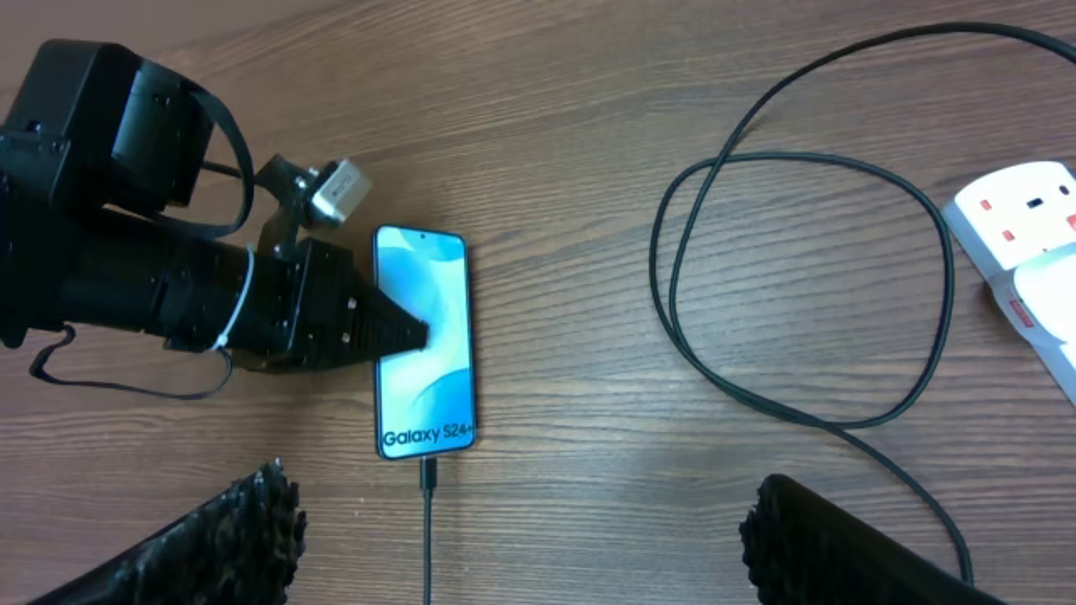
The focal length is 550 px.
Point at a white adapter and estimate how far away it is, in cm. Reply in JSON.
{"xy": [1011, 212], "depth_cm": 32.7}
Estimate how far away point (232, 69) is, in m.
0.549
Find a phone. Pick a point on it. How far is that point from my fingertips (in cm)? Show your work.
Where the fingertips would meet: pixel (532, 500), depth ≈ 9.5 cm
Phone: pixel (424, 378), depth ≈ 37.9 cm
Ahead = object depth - fingertip depth = 37.9 - 9.5 = 28.4 cm
Right of the fingertips ≈ -7.5 cm
Down from the fingertips ≈ 2.0 cm
Straight-line distance = sqrt(ahead^2 + right^2 + down^2) = sqrt(28.4^2 + (-7.5)^2 + 2.0^2) = 29.4 cm
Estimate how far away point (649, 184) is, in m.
0.415
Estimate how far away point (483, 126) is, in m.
0.461
